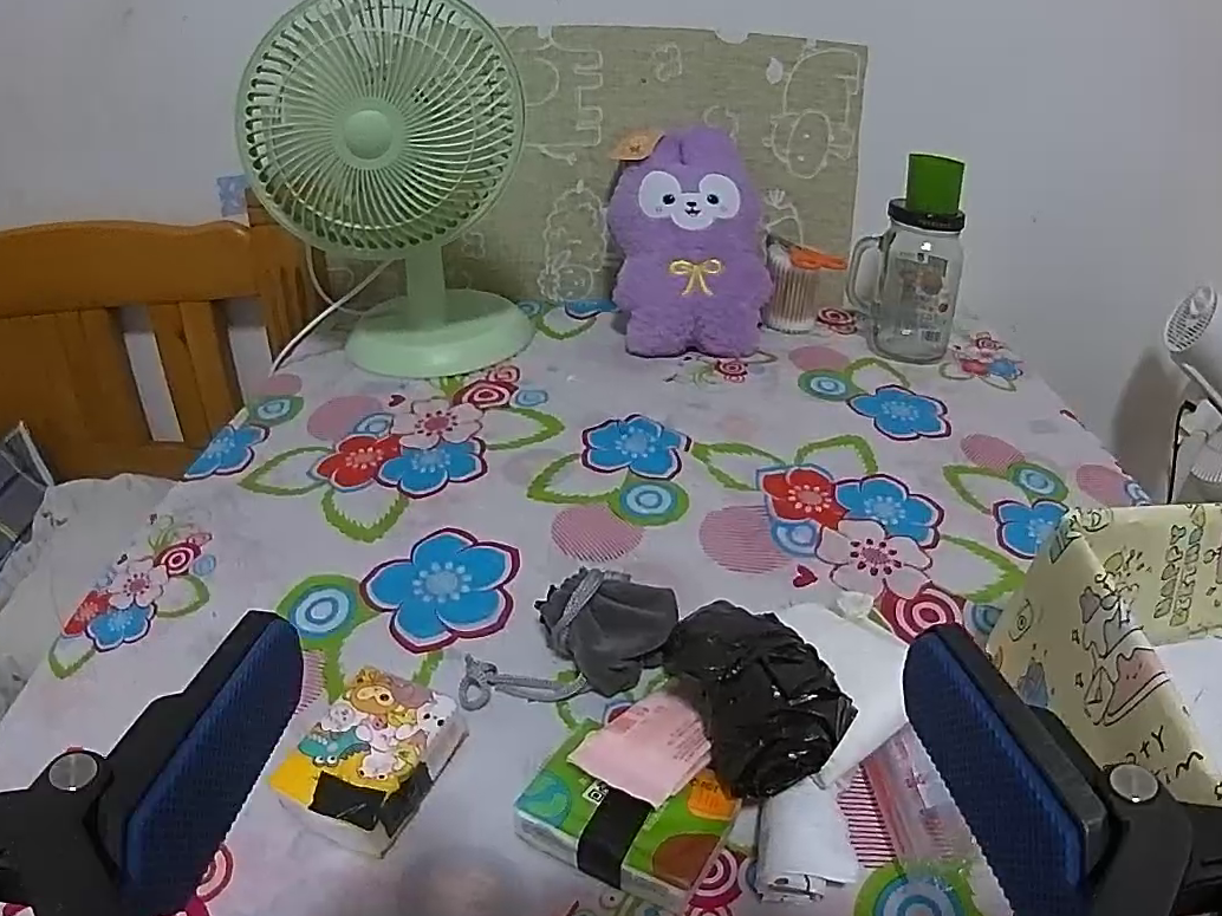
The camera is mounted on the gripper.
When the wrist drifts left in the image from above the purple plush, is it going toward or away from the green lid?
1) away from
2) toward
Answer: 1)
If this photo were cropped to just its left half, would most of the green lid survive the crop?
1) no
2) yes
Answer: 1)
